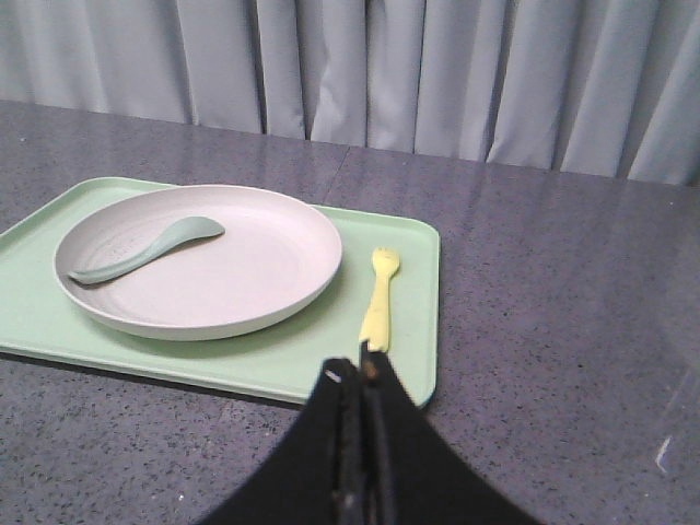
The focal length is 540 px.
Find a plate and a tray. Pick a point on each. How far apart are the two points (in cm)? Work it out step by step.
Plate: pixel (236, 283), depth ≈ 44.6 cm
Tray: pixel (273, 363), depth ≈ 37.1 cm
Gap across the image ≈ 6.5 cm
Depth gap = 44.6 - 37.1 = 7.5 cm
Distance = sqrt(gap across the image^2 + depth gap^2) = sqrt(6.5^2 + 7.5^2) = 9.9 cm
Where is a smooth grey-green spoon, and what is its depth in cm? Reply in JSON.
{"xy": [190, 229], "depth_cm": 48.8}
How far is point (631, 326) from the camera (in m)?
0.45
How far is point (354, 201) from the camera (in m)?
0.62
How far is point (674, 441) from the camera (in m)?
0.34
